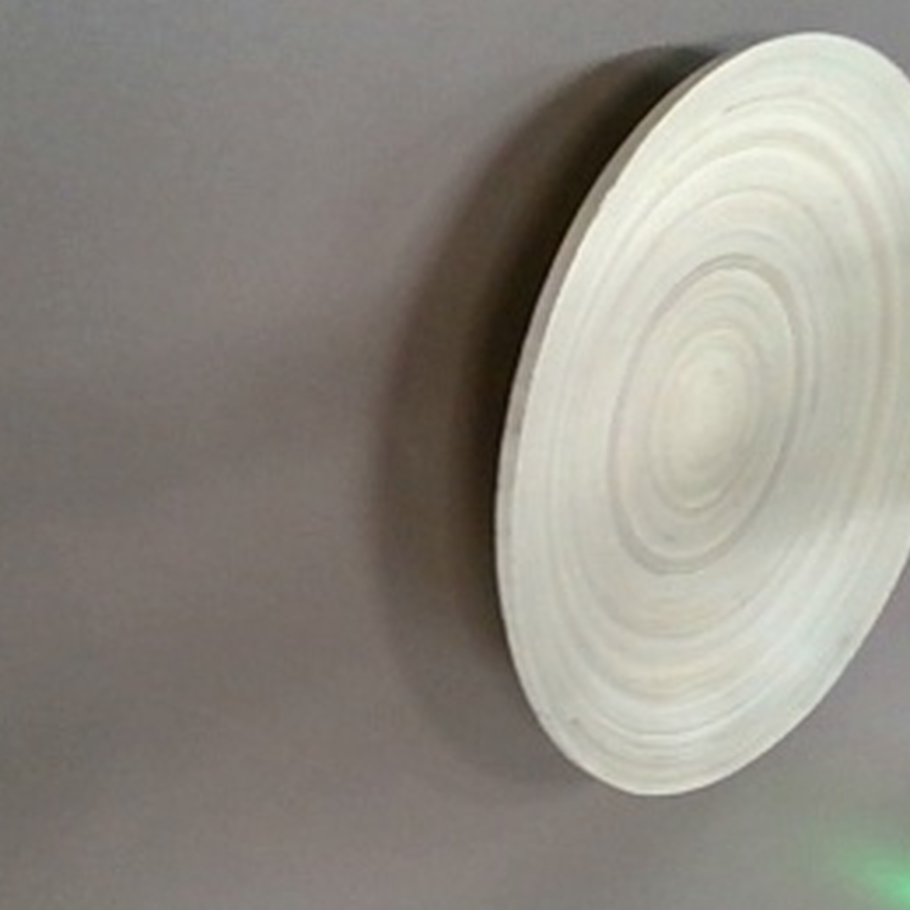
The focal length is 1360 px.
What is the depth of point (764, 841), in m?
0.728
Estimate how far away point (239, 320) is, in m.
0.403
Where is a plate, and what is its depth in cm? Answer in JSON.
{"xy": [740, 418], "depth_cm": 55.5}
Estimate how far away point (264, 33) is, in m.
0.380
